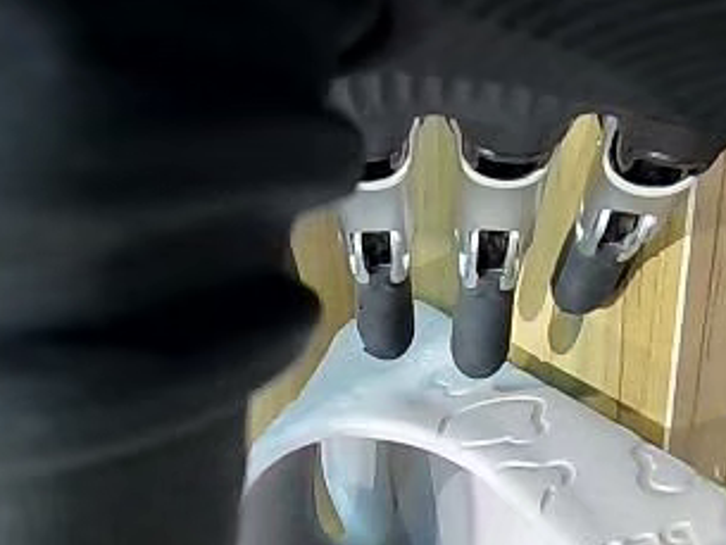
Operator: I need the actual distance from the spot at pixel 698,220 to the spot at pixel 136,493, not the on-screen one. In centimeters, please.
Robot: roughly 10.8cm
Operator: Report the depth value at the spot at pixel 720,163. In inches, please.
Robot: Roughly 4.8in.
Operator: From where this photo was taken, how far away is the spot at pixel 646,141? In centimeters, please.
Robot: That's 10.4cm.
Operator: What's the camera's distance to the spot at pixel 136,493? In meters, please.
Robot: Around 0.050m.
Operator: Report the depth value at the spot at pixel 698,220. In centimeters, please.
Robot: The spot at pixel 698,220 sits about 12.4cm away.
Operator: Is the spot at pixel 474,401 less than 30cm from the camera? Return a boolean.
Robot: True
